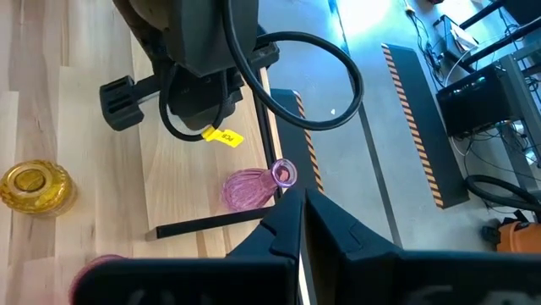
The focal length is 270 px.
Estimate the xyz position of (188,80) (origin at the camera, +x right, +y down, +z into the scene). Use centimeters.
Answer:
(-7.3, -5.9, 22.6)

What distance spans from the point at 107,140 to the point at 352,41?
7.237ft

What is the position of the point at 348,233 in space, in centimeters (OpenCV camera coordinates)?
(1.8, 2.0, 6.8)

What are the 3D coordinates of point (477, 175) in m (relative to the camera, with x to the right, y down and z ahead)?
(1.747, 0.206, 2.370)

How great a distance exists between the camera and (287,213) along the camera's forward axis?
8.1 centimetres

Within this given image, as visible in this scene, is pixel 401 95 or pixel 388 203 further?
pixel 401 95

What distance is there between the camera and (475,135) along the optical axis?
2498mm

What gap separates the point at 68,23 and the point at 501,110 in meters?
2.681

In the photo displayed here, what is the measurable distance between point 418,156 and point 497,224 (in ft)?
3.447

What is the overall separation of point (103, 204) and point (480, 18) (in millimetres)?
3950

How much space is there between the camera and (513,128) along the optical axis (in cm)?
252.0

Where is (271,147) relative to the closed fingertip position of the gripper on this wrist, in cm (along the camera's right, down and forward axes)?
(-2.0, -2.7, 41.9)

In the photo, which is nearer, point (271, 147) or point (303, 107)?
point (271, 147)

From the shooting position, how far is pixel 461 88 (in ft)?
7.961

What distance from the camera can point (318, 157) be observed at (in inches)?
67.13

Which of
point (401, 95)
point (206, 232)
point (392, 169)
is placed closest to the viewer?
point (206, 232)

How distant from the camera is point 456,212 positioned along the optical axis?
7.194ft

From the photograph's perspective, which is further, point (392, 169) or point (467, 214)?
point (467, 214)

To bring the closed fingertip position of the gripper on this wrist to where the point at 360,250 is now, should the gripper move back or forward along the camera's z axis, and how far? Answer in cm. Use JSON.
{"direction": "back", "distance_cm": 4.9}

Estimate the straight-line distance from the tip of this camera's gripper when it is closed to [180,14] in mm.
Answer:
114

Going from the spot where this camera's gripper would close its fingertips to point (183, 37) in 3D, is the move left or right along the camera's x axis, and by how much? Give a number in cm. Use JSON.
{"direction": "left", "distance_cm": 6.2}

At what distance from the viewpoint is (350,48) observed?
218.4cm

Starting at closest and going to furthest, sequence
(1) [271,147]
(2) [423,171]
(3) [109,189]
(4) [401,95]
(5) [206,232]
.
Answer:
(3) [109,189]
(5) [206,232]
(1) [271,147]
(2) [423,171]
(4) [401,95]

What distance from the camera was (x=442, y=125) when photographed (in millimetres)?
2458

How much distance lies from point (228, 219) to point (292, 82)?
5.302ft

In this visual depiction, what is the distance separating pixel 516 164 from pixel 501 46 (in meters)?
1.102

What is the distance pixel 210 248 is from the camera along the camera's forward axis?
0.437m
